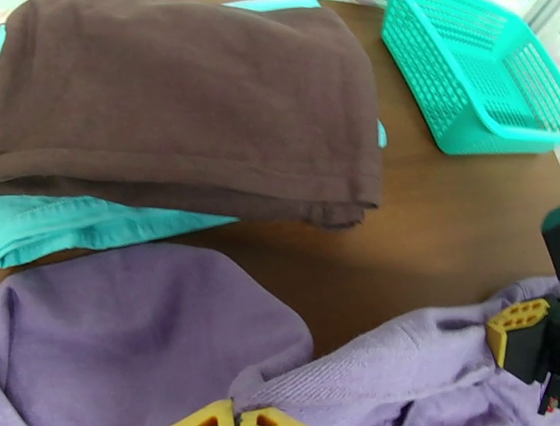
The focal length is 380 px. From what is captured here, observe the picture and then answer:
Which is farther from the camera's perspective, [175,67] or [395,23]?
[395,23]

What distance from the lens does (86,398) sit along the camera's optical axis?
0.21 meters

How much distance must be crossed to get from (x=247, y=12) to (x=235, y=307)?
0.853 ft

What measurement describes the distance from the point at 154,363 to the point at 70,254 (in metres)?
0.10

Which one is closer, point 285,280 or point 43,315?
point 43,315

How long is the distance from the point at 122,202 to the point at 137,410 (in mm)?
148

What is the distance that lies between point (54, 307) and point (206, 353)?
11.6 cm

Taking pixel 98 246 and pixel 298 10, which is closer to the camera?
pixel 98 246

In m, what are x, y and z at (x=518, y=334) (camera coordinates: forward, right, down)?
(0.228, 0.186, 0.090)

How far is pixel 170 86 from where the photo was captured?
10.12 inches

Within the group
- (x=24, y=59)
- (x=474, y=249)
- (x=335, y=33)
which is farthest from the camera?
(x=474, y=249)

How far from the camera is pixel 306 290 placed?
11.65 inches

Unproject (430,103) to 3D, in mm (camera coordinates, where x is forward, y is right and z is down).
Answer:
(386, 173, -123)

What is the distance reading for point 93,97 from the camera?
24.7 centimetres

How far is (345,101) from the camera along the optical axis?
28.6 centimetres

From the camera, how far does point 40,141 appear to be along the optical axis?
22.3 cm

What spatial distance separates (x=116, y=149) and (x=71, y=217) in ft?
0.20

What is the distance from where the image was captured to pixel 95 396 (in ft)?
0.71

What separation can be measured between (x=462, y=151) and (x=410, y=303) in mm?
188

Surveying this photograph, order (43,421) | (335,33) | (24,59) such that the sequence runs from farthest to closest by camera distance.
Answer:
(335,33), (24,59), (43,421)

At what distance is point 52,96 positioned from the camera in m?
0.24

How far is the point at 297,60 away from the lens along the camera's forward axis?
28.4 cm

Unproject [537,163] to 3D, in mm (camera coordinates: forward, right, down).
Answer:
(474, 410, -80)
